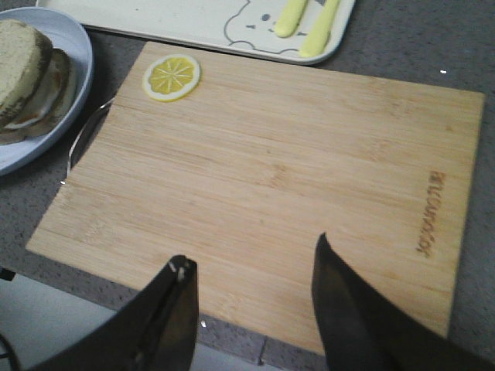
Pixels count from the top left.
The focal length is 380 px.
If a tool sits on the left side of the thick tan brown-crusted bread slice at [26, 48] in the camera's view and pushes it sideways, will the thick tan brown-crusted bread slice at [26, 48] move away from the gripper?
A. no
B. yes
A
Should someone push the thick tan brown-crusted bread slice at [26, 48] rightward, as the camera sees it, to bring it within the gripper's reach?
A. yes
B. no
A
